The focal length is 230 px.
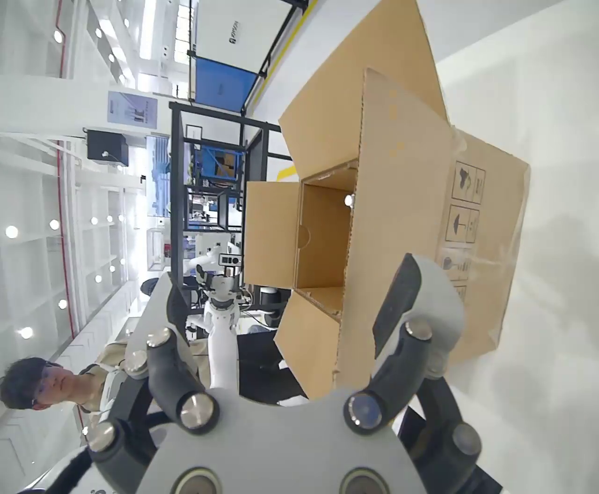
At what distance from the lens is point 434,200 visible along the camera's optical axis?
179mm

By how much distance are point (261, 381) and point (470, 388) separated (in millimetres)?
834

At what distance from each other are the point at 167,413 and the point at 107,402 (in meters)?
1.061

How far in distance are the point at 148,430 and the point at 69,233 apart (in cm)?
582.0

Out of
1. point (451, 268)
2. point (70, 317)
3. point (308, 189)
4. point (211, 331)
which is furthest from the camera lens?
point (70, 317)

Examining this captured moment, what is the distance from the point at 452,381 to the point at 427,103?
39.0cm

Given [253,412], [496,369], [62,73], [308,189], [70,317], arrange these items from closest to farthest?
[253,412], [496,369], [308,189], [62,73], [70,317]

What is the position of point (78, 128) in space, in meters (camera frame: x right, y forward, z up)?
(-2.916, 2.813, 1.562)

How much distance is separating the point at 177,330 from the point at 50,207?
226.31 inches

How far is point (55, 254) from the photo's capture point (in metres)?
3.952

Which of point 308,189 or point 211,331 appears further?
point 211,331

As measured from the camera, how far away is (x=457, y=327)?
0.248 feet

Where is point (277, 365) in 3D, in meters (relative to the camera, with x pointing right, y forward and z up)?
(-0.079, 1.009, -0.544)

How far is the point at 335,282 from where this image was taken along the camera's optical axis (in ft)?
1.685

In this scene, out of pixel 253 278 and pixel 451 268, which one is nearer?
pixel 451 268

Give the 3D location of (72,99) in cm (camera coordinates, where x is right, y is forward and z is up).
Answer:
(-296.5, 272.6, 193.1)

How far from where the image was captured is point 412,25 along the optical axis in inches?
6.71

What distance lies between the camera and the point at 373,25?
0.194 meters

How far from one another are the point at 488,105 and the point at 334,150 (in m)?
0.222

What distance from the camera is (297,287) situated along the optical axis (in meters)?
0.482

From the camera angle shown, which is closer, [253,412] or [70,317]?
[253,412]

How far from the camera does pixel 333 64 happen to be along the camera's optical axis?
25.5cm

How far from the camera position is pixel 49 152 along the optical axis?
138.33 inches
